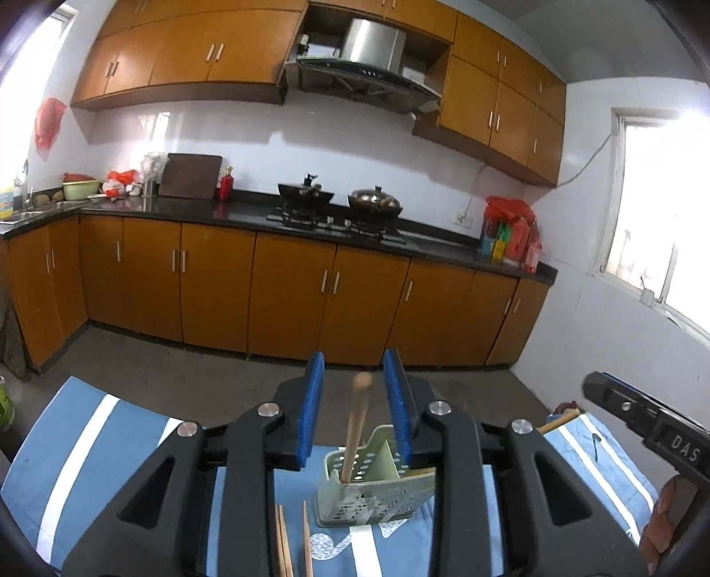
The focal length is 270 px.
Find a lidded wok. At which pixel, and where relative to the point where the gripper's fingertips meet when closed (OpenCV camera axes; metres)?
(375,202), offset (0.114, -0.483, 1.256)

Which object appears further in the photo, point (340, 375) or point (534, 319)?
point (534, 319)

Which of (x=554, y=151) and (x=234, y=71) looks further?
(x=554, y=151)

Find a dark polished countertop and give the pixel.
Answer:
[249,209]

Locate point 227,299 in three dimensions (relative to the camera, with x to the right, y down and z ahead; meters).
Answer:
(-0.615, 0.057, 1.232)

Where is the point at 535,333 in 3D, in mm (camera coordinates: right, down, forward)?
(1337, 334, 1674)

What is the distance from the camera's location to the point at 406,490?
0.209 meters

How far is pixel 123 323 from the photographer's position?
1159mm

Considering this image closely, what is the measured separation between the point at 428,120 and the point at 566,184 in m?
1.129

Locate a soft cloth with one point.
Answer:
(89, 457)

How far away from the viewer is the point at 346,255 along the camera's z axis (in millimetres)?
1260

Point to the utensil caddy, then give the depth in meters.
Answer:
(377, 493), 0.198 meters

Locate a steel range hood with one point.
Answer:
(373, 45)

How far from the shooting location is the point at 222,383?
46.12 inches

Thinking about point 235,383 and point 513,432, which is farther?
point 235,383

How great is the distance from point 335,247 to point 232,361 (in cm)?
82.3

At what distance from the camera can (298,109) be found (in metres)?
1.435

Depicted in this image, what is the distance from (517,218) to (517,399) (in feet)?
4.115

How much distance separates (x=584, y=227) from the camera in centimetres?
130.7

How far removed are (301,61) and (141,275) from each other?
1342 millimetres

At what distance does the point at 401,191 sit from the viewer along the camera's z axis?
1742mm

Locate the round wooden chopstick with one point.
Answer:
(355, 433)

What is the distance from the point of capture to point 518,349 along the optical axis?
5.726ft
